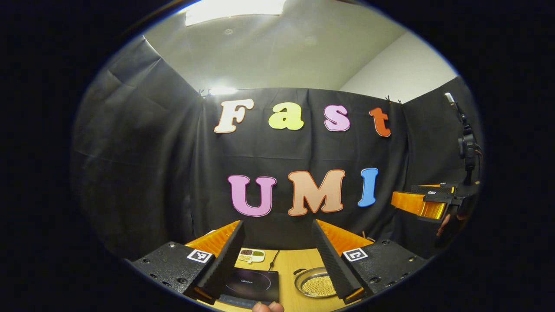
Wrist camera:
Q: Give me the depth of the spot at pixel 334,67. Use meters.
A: 1.945
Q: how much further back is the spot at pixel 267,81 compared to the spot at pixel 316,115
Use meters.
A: 1.591
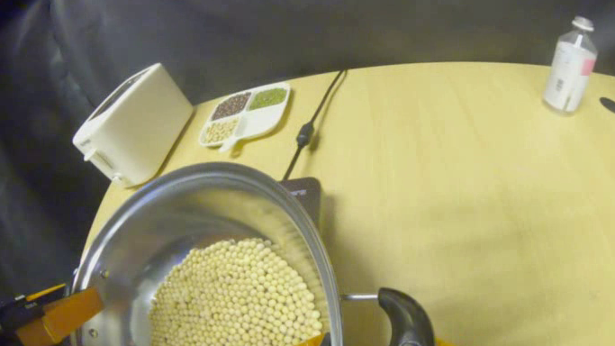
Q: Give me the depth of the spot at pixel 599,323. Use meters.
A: 0.131
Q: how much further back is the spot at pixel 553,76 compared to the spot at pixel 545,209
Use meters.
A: 0.057
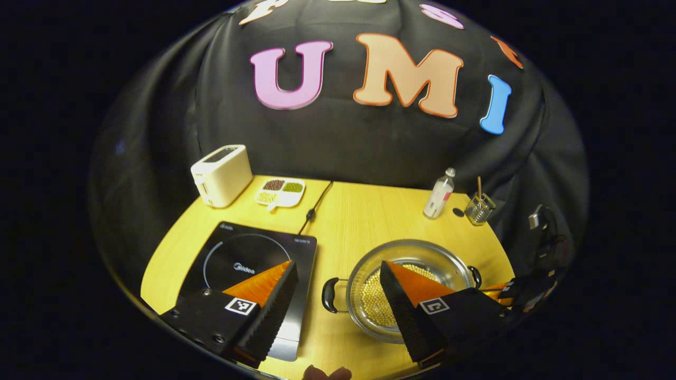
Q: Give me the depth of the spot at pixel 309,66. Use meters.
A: 0.383
